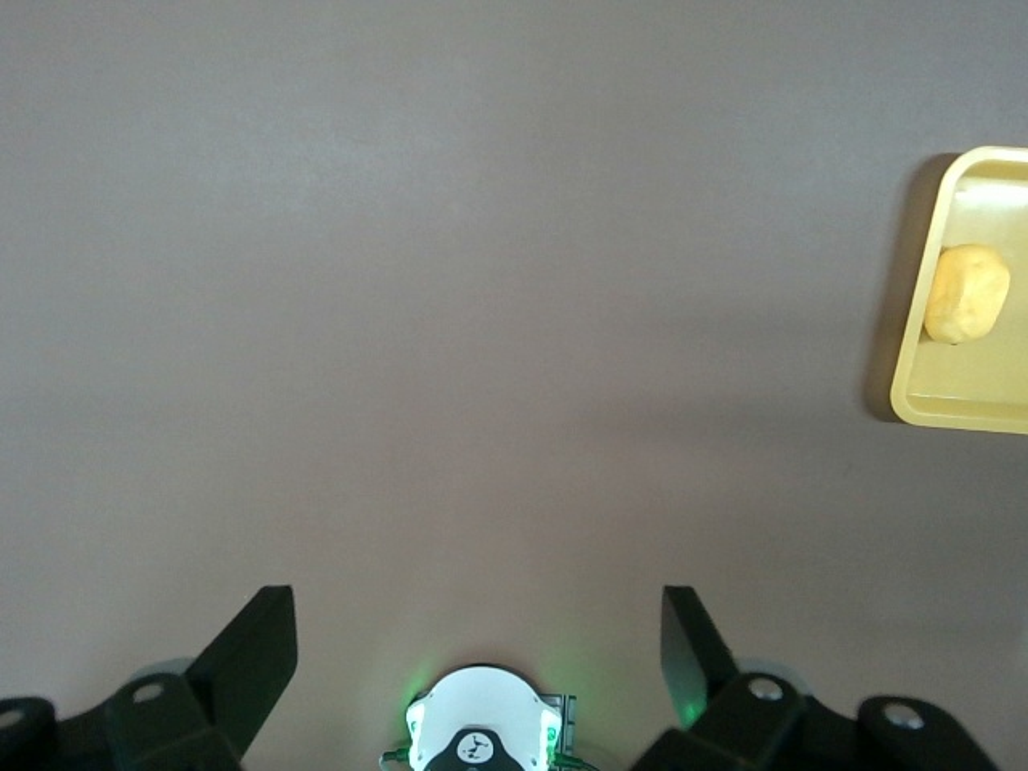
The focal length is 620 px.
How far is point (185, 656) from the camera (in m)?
0.76
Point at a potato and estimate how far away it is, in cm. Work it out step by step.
Pixel: (967, 294)
Edge pixels: (954, 344), (980, 245)
Span in the image = sqrt((980 - 954)^2 + (344 - 245)^2) = 102 px
Real span: about 9.5 cm
Depth = focal length * real span / span in the image = 620 * 9.5 / 102 = 57.7 cm
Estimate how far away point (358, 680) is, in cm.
74.9
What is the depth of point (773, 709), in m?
0.10
